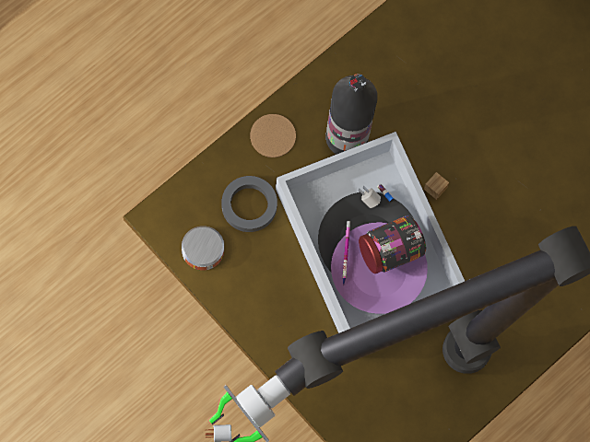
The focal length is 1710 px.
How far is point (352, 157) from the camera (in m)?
3.459
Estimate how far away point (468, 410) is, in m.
3.371
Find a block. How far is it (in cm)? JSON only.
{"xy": [436, 185], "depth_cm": 346.9}
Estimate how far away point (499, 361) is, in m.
3.402
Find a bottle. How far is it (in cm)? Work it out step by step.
Location: (350, 113)
Edges: (330, 111), (373, 118)
Size in the image = sqrt((373 - 330)^2 + (118 - 111)^2) = 44 px
Real size: about 8.4 cm
Depth = focal length * real size / size in the image = 1710 * 8.4 / 44 = 326.5 cm
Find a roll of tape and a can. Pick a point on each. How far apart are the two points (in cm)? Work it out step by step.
Roll of tape: pixel (255, 185), depth: about 346.6 cm
Can: pixel (203, 248), depth: about 341.2 cm
Difference across the image: about 16.3 cm
Depth difference = 346.6 - 341.2 = 5.4 cm
Distance = sqrt(difference across the image^2 + depth difference^2) = sqrt(16.3^2 + 5.4^2) = 17.2 cm
